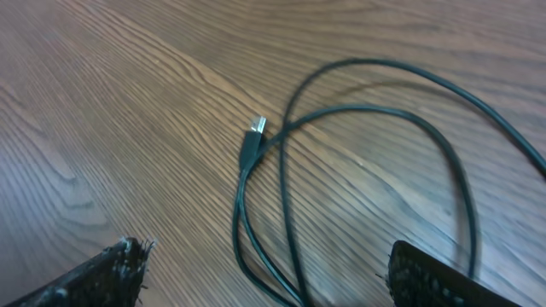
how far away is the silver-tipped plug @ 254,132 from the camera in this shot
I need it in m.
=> I'd estimate 0.209 metres.
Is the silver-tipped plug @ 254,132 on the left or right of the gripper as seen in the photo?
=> It's left for the silver-tipped plug @ 254,132.
